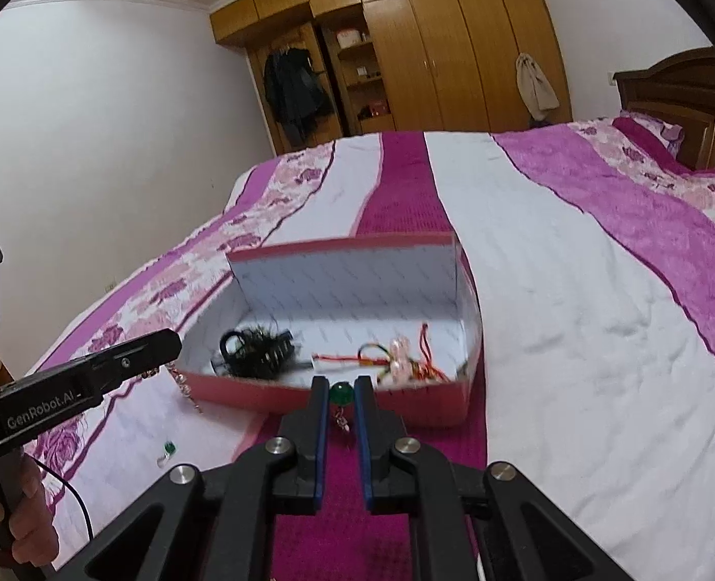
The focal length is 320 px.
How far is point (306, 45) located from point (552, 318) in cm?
324.7

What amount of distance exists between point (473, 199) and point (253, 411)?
0.602 m

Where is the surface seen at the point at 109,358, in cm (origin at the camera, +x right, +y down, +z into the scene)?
(-11.1, 2.9, 10.6)

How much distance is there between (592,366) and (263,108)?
355.9 cm

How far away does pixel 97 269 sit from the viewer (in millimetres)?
1283

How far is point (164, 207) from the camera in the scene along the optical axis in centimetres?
176.1

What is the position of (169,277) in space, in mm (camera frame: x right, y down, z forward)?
(-404, -33, 592)

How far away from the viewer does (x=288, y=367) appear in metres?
0.287

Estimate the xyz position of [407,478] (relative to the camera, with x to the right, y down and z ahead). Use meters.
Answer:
(0.013, 0.047, 0.068)

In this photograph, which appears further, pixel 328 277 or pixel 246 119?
pixel 246 119

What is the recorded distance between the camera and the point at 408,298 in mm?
345

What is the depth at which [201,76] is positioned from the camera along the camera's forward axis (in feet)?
6.505

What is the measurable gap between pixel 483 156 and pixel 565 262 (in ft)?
2.522

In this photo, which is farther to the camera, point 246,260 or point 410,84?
point 410,84

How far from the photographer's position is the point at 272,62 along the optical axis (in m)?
2.478

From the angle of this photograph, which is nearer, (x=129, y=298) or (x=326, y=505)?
(x=326, y=505)

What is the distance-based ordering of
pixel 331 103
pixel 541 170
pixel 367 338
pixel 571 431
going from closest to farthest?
1. pixel 571 431
2. pixel 367 338
3. pixel 541 170
4. pixel 331 103

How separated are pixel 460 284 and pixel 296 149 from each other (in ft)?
10.284

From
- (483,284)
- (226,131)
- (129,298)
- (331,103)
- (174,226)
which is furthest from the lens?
(331,103)

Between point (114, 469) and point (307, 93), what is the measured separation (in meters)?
3.073

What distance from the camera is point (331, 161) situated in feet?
3.809

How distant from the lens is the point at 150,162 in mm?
1617

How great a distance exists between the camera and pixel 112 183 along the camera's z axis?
1.343 metres
